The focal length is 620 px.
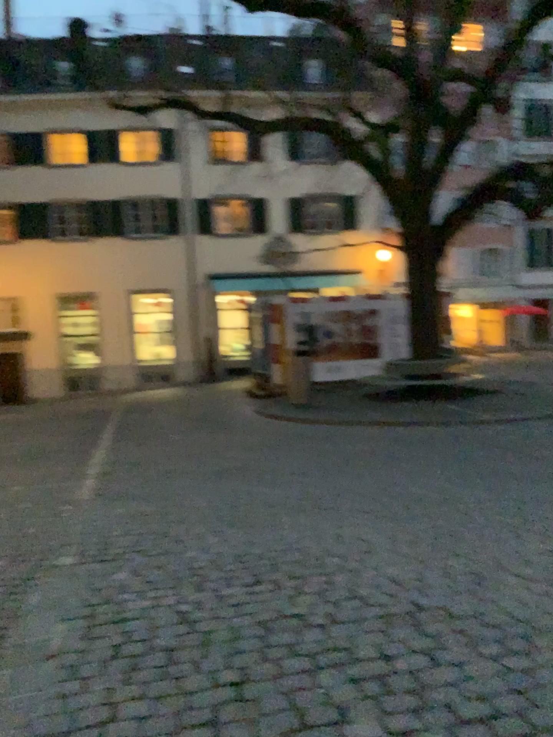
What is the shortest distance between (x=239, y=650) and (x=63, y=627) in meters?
0.95

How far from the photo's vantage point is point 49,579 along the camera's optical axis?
12.2 feet

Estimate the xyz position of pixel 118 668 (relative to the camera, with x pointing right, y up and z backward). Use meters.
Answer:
(-0.68, -1.33, -2.65)

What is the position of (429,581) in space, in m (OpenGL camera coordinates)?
(0.85, -1.22, -3.39)

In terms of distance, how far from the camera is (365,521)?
4516mm

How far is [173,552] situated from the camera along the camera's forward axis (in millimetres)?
4051

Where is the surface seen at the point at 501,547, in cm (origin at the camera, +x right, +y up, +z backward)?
(142, -118, -388)

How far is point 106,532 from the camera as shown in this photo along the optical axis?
4.53 meters

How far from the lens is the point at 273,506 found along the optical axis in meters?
4.97

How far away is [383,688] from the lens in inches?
93.7

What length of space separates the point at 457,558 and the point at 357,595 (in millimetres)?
820

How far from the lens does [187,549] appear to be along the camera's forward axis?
13.4ft

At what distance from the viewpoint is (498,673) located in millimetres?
2451

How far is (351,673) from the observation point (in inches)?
98.1
